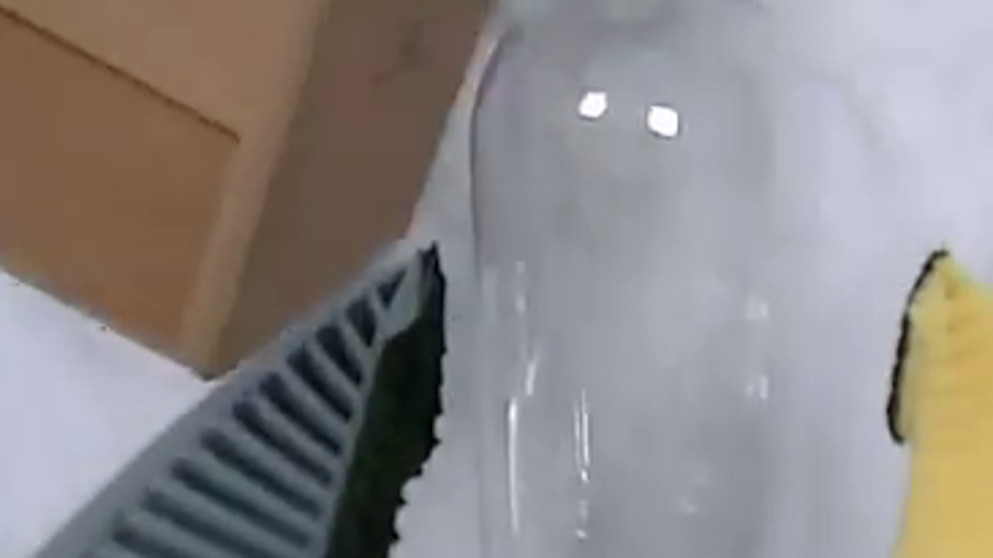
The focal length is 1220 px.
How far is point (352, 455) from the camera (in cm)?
10.3
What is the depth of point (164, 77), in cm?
19.9
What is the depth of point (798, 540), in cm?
18.1
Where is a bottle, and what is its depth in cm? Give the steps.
Position in the image: (624, 121)
Edge pixels: (482, 319), (765, 319)
Apparent size = 765 - 482 = 283 px
Real size ≈ 4.4 cm
Distance from the camera = focal length * real size / apparent size = 1220 * 4.4 / 283 = 19.0 cm
